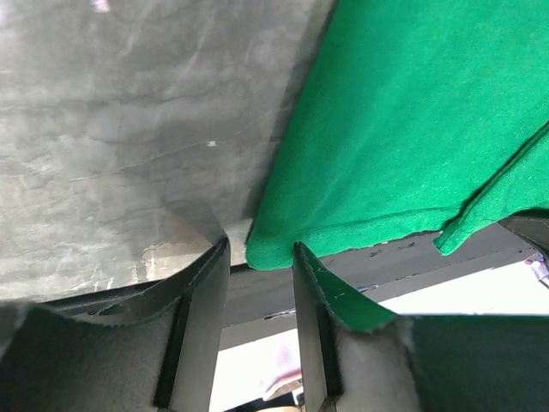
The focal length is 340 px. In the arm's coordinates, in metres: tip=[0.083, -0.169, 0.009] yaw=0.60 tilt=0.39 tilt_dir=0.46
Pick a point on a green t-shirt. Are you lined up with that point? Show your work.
Green t-shirt: pixel (418, 129)
Spot straight below the gripper: (259, 248)
Gap right in the picture ≈ 0.064 m
Gap up in the picture ≈ 0.049 m
Picture right, in the arm's axes = (cos(yaw), sin(yaw)) = (cos(0.60), sin(0.60)) = (0.825, 0.565)
Picture up, in the arm's axes = (-sin(yaw), cos(yaw)) = (-0.565, 0.825)
Move = gap right * picture right + gap up * picture up = 0.064 * (0.825, 0.565) + 0.049 * (-0.565, 0.825) = (0.025, 0.077) m
Target = tip + move = (0.083, -0.169) + (0.025, 0.077) = (0.108, -0.092) m
Length of the move = sqrt(0.025^2 + 0.077^2) = 0.081 m
Lined up (within 0.02 m)? 0.081 >= 0.02, so no
